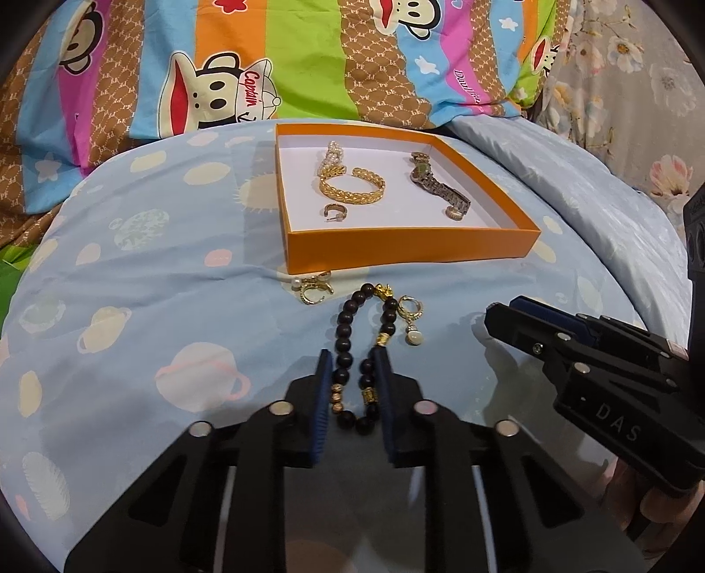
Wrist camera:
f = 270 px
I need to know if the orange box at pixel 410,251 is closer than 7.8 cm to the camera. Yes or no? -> no
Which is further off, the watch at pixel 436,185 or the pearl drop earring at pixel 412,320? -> the watch
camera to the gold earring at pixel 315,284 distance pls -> 15.7 cm
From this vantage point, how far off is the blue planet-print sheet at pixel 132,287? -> 13.2 cm
